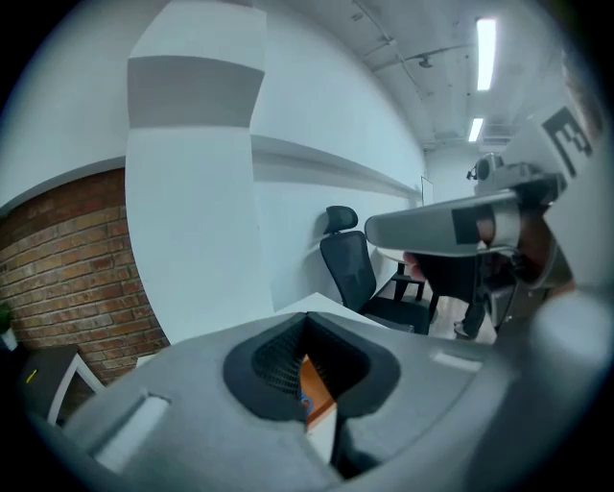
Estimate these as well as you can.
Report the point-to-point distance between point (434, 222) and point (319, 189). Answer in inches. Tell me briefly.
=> About 36.2 inches.
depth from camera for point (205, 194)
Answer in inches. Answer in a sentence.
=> The depth is 14.8 inches.
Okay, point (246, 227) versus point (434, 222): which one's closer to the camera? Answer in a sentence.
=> Point (434, 222) is closer to the camera.
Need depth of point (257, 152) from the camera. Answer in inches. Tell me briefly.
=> Looks like 24.5 inches.
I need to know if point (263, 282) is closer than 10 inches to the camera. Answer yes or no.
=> No
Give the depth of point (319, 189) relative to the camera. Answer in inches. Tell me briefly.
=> 36.1 inches, roughly.
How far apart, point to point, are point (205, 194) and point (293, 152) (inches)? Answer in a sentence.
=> The distance is about 20.1 inches.
